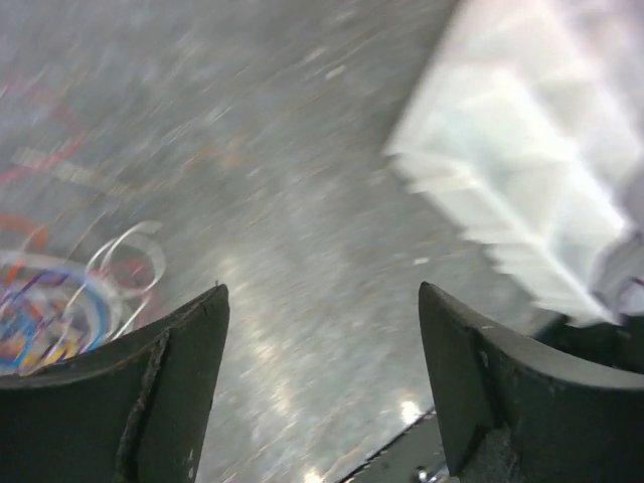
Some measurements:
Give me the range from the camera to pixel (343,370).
357 mm
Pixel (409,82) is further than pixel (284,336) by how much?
82 mm
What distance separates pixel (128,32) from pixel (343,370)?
318 mm
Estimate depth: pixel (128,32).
276 mm
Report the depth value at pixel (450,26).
445 mm
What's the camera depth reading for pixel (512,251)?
425 mm
